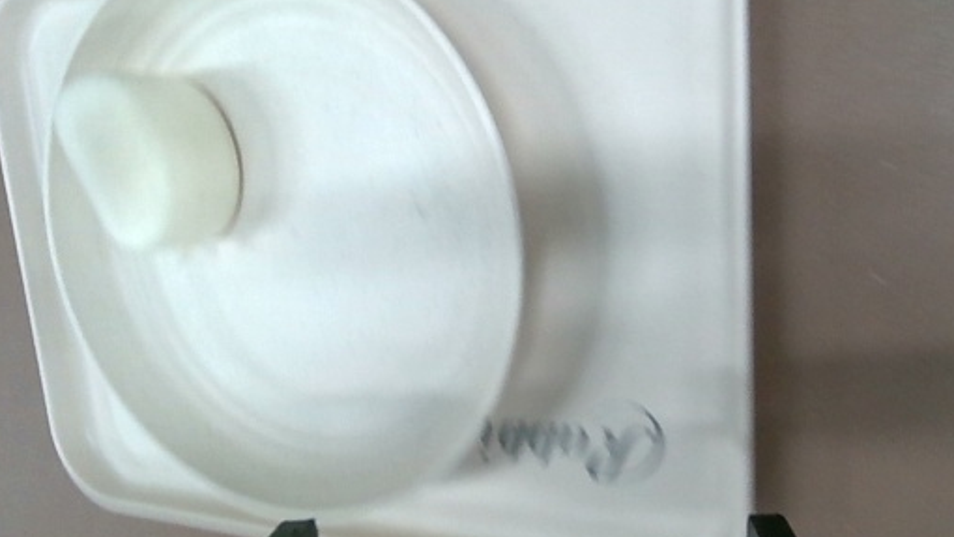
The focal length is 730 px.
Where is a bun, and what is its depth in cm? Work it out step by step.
Position in the image: (148, 161)
Endpoints: (129, 73), (174, 245)
Size in pixels = √((174 - 129)² + (245 - 73)²) = 178 px
Real size ≈ 6.0 cm
Depth = focal length × real size / size in pixels = 730 × 6.0 / 178 = 24.6 cm
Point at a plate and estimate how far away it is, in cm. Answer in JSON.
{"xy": [354, 302], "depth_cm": 26.1}
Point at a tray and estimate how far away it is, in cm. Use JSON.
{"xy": [635, 96], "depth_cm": 21.3}
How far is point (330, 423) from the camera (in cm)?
27.7
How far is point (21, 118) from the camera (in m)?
0.306
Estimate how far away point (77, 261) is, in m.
0.288
